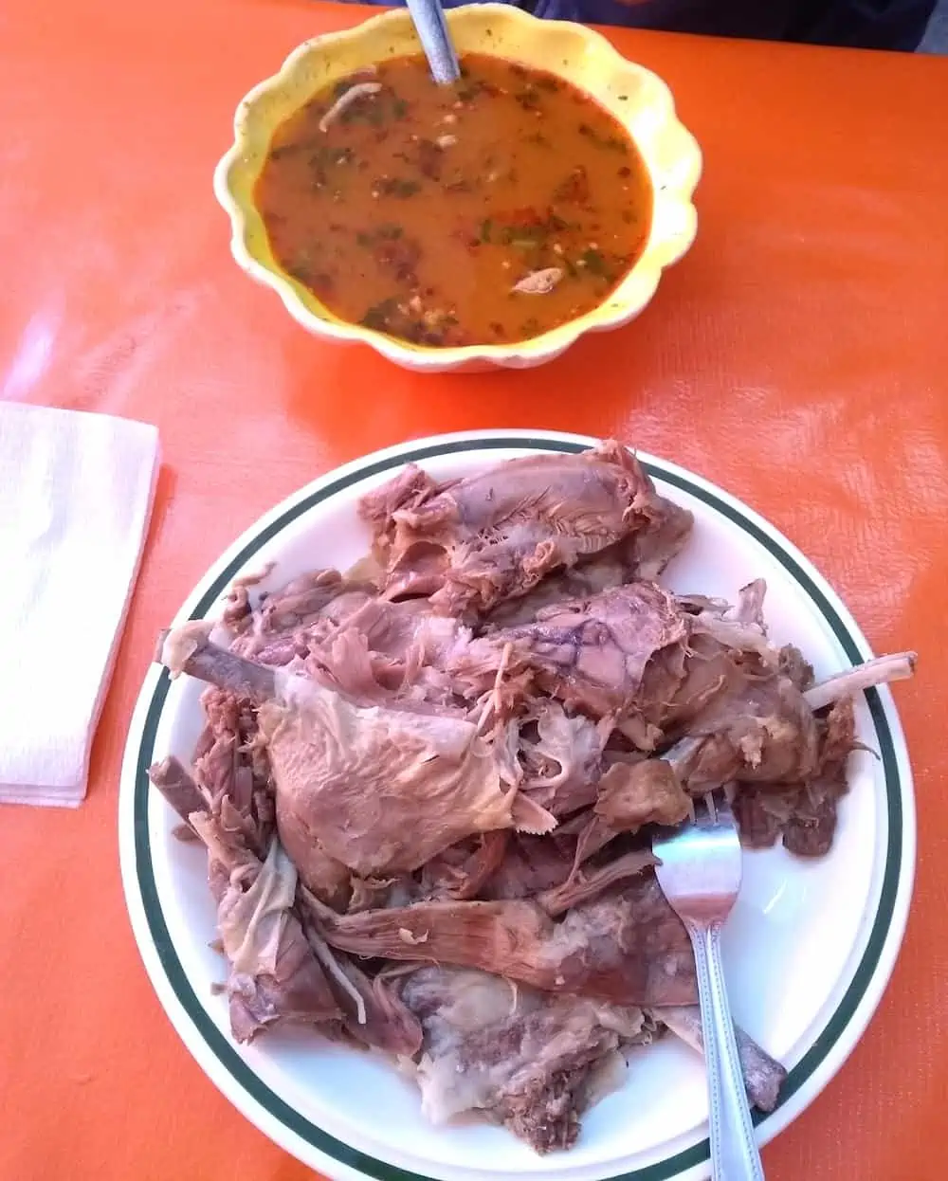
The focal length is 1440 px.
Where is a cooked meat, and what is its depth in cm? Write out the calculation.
Location: (496, 783)
Edge pixels: (248, 1038), (687, 514)
Apparent size = sqrt((687 - 248)^2 + (1038 - 514)^2) = 684 px
Actual size ≈ 20.0 cm
Distance from the camera = focal length * actual size / apparent size = 1440 * 20.0 / 684 = 42.1 cm
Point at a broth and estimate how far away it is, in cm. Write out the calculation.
Location: (457, 200)
Edge pixels: (255, 192), (648, 210)
Apparent size = sqrt((648 - 255)^2 + (210 - 192)^2) = 393 px
Actual size ≈ 15.6 cm
Distance from the camera = focal length * actual size / apparent size = 1440 * 15.6 / 393 = 57.2 cm
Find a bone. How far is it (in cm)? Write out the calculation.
Location: (747, 1052)
Edge pixels: (652, 1008), (779, 1089)
Apparent size = sqrt((779 - 652)^2 + (1089 - 1008)^2) = 151 px
Actual size ≈ 4.1 cm
Distance from the camera = focal length * actual size / apparent size = 1440 * 4.1 / 151 = 39.1 cm
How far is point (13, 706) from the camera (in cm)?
47.7
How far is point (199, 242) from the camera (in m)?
0.601
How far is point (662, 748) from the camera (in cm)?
43.1
